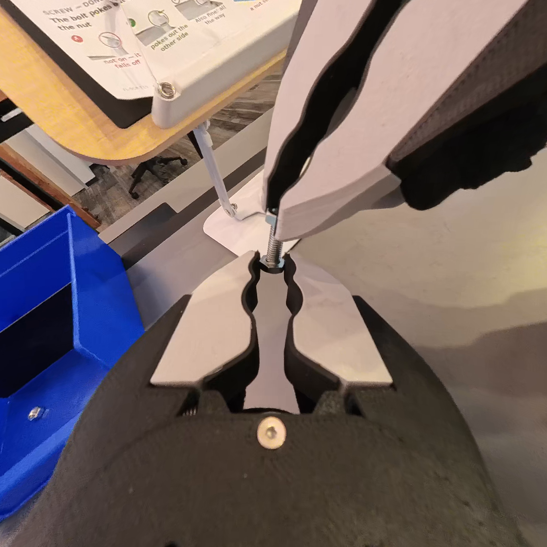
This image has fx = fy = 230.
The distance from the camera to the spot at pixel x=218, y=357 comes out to 0.07 m.
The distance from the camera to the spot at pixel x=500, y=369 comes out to 0.16 m.
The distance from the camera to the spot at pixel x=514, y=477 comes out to 0.13 m.
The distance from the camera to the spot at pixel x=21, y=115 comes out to 1.04 m.
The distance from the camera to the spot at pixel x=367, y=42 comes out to 0.07 m.
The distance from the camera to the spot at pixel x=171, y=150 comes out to 2.92 m.
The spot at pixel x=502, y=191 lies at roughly 0.23 m from the camera.
